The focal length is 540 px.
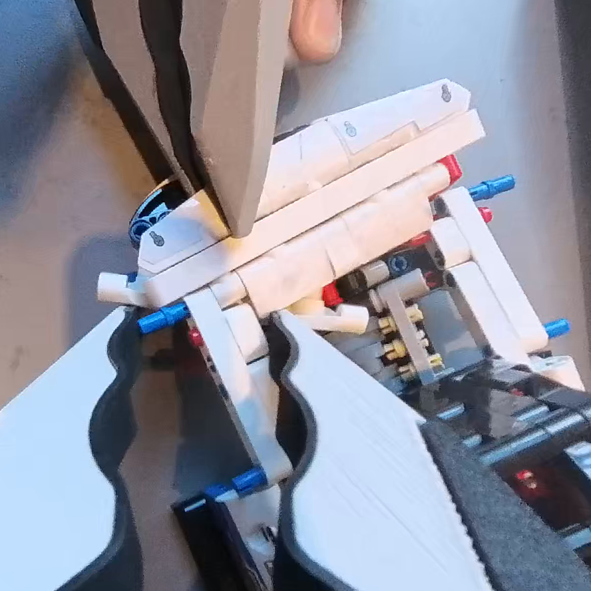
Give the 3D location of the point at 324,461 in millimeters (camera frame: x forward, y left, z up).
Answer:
(86, -4, -28)

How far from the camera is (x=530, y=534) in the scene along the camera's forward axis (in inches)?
3.04

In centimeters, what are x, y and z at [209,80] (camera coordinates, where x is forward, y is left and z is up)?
(12.9, 2.2, 4.7)

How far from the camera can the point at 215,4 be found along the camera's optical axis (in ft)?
0.41

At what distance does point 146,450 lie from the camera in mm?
172

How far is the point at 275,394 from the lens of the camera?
5.49 inches

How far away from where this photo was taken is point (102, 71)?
7.89 inches

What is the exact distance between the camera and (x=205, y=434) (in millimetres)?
179

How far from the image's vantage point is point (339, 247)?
0.509 ft

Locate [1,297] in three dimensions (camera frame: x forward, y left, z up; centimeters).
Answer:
(17.3, 10.3, -0.2)

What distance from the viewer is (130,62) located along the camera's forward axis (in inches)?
5.79

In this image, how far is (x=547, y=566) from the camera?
0.07m
